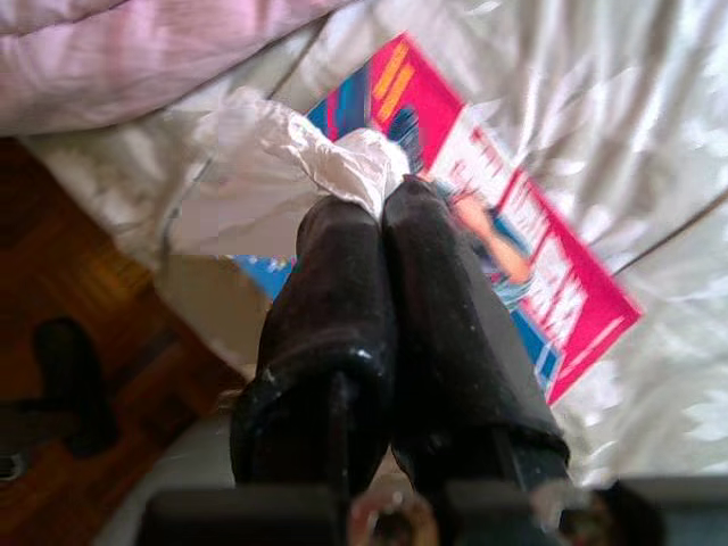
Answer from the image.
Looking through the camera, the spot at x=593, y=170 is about 26 centimeters away.
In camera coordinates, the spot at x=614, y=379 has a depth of 27 centimeters.
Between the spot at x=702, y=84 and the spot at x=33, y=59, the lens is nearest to the spot at x=33, y=59.
